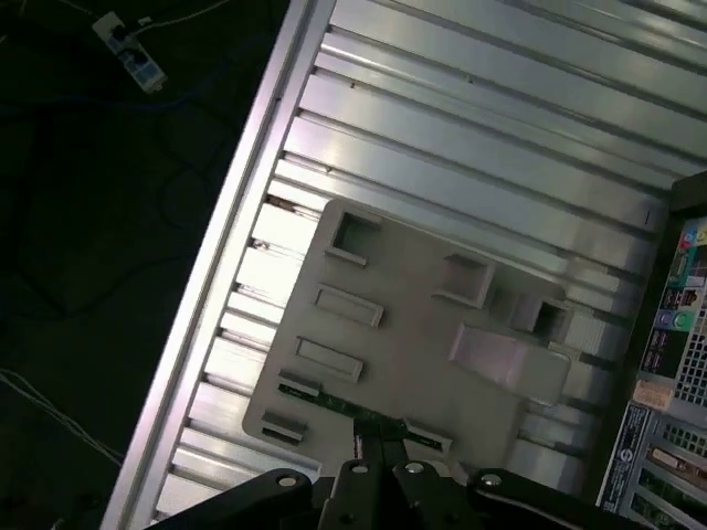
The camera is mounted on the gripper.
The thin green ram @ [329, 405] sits 33 centimeters from the camera.
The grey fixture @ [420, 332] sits 36 centimeters from the camera.
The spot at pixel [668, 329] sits 34 centimeters from the camera.
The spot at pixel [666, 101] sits 38 centimeters from the camera.
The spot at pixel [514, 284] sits 36 centimeters from the camera.
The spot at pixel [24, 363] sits 116 centimeters from the camera.
